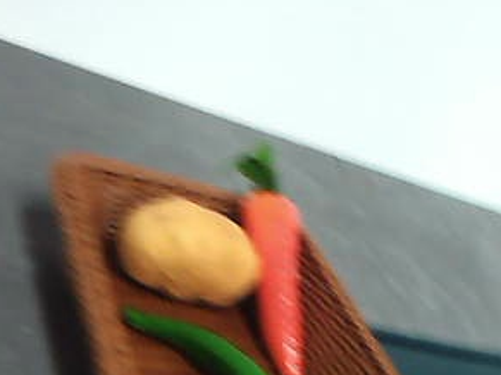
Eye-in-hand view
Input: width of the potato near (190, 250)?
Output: 6.1 centimetres
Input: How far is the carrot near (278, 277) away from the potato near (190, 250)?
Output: 6.7 centimetres
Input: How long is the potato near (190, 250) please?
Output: 9.5 centimetres
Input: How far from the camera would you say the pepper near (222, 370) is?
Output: 44.8 centimetres
